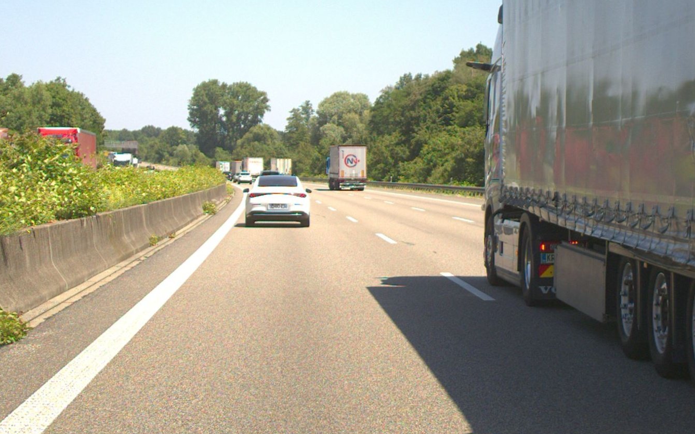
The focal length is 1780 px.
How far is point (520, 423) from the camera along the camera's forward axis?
10793 mm

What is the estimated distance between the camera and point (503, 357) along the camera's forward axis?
14533 mm

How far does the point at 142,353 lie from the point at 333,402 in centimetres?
322

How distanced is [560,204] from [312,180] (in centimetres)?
2978

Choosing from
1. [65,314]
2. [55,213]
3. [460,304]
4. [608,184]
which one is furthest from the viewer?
[55,213]

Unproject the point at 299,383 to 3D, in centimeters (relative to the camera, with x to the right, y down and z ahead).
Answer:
(-34, 117, 1264)

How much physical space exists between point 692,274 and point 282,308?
7.70 metres

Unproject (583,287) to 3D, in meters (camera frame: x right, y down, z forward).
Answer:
(2.44, 0.72, 18.48)

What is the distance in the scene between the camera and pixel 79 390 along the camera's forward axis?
12156 millimetres

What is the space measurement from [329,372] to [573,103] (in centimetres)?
552

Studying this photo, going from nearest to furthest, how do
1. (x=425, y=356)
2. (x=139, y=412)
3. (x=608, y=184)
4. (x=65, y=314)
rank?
(x=139, y=412), (x=425, y=356), (x=608, y=184), (x=65, y=314)

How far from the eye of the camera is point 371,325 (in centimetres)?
1751

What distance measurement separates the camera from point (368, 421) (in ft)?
35.8

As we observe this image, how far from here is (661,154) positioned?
1325 centimetres

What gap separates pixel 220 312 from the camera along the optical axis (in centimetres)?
1878

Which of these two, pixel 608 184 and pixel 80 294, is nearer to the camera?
pixel 608 184

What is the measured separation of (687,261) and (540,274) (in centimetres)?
843

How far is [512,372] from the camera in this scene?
13.5 meters

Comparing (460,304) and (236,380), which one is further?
(460,304)

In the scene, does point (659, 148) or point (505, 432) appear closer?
point (505, 432)

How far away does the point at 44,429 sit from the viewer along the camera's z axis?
404 inches

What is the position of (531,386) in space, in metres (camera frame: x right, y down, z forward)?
(1.29, 1.19, 12.58)

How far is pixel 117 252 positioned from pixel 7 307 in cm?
1072
